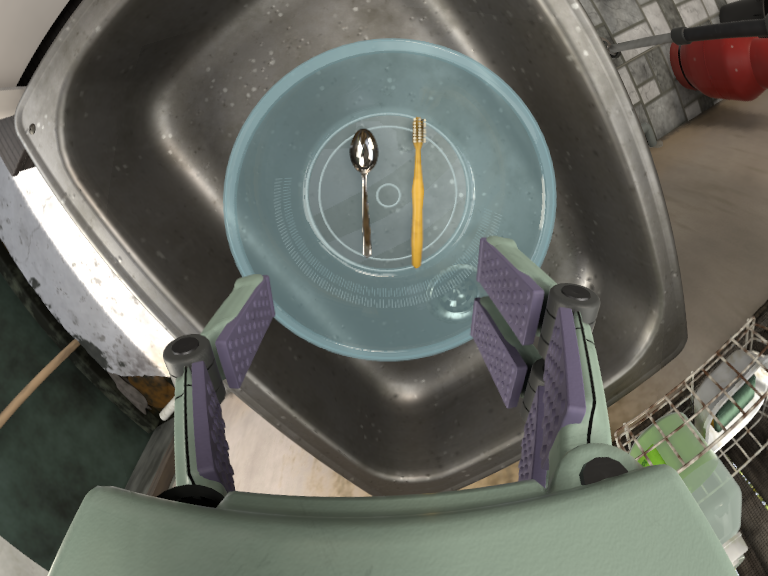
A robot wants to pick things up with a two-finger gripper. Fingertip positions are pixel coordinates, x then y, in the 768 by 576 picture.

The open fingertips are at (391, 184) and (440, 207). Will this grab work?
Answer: Yes

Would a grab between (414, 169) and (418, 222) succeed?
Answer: No

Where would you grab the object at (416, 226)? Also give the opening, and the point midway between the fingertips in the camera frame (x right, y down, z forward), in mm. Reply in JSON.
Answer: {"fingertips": [[401, 194], [432, 194]], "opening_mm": 32, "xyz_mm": [35, -99, 367]}

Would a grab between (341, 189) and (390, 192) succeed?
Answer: Yes

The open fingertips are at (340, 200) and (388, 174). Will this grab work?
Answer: Yes

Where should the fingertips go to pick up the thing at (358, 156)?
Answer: [[352, 196], [378, 196]]

